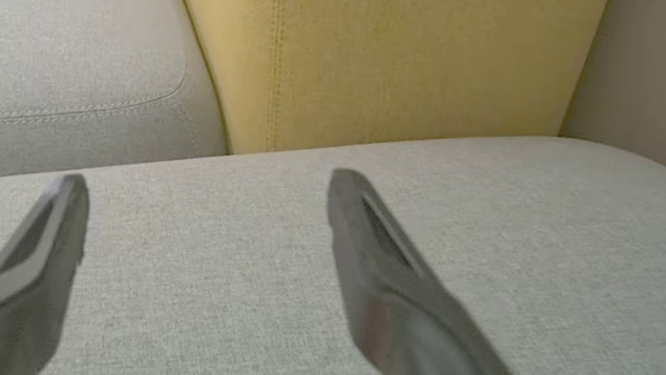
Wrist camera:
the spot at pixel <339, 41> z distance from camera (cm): 47
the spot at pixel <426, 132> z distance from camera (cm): 55
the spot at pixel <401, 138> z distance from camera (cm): 55
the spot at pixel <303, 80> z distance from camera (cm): 49
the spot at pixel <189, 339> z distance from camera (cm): 26
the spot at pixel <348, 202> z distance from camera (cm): 10
